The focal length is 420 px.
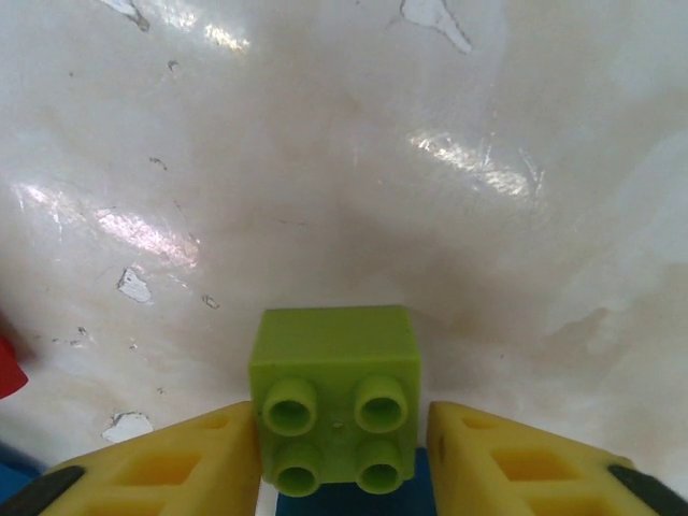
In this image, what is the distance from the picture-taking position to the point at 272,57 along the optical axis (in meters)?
0.07

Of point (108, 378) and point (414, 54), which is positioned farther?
point (108, 378)

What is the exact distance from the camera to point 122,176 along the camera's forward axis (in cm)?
8.0

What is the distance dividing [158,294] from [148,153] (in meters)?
0.03

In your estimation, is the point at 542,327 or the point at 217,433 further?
the point at 542,327

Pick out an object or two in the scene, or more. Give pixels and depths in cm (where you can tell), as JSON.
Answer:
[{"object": "blue lego", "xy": [344, 505]}, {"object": "lime green lego", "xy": [335, 376], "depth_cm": 8.0}]

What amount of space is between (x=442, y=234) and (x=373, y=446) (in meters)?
0.04

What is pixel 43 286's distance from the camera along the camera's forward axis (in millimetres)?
89

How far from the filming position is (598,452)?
0.07m

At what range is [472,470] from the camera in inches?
2.50

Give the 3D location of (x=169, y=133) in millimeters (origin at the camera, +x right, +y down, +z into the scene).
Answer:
(-32, -24, 77)

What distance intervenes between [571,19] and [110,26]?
0.255 feet

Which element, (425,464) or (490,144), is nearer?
(490,144)

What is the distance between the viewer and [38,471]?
0.11 m

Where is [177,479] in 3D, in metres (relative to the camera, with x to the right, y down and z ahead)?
(-0.028, 0.037, 0.072)

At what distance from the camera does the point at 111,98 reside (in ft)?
0.24

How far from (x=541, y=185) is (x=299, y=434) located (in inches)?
2.72

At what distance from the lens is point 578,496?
0.06 meters
